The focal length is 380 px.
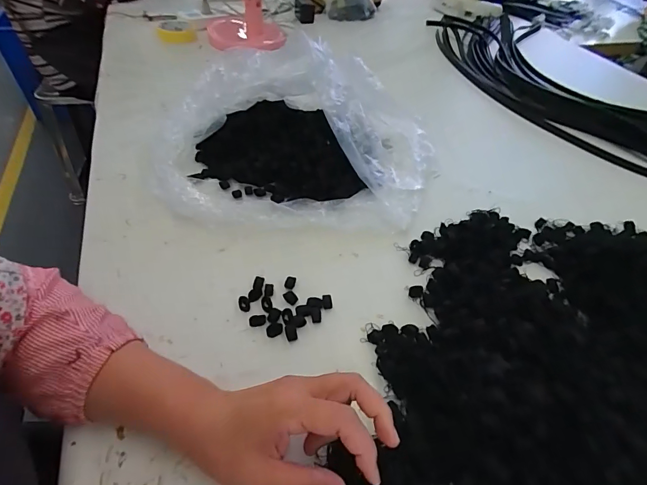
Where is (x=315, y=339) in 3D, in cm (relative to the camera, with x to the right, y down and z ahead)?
(-0.8, 10.1, 39.4)

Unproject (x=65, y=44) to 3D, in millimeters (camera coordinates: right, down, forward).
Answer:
(-786, -606, 1162)

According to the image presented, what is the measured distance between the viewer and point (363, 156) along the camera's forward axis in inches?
20.98

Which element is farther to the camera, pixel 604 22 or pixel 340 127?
pixel 604 22

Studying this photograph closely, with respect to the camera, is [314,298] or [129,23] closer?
[314,298]

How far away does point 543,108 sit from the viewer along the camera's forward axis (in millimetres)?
770

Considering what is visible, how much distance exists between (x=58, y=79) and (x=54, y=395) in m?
1.344

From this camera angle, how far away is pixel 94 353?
11.58 inches

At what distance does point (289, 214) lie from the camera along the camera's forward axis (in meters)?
0.499

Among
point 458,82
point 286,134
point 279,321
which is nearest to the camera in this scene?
point 279,321

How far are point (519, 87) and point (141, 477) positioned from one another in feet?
3.009

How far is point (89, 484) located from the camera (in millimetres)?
295

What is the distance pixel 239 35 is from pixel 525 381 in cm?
99.5

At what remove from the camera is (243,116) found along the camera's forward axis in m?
0.622

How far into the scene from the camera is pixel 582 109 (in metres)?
0.759

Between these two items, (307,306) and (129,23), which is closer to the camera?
(307,306)

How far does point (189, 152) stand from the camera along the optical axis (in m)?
0.569

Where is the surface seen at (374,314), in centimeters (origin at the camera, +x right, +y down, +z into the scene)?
(5.7, 8.0, 41.8)

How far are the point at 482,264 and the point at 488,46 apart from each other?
2.806 feet

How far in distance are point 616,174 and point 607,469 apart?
571 millimetres

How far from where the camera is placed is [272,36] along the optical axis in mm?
941

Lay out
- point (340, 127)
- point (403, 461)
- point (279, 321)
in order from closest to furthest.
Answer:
point (403, 461) → point (279, 321) → point (340, 127)

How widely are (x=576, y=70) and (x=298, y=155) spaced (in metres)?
1.161
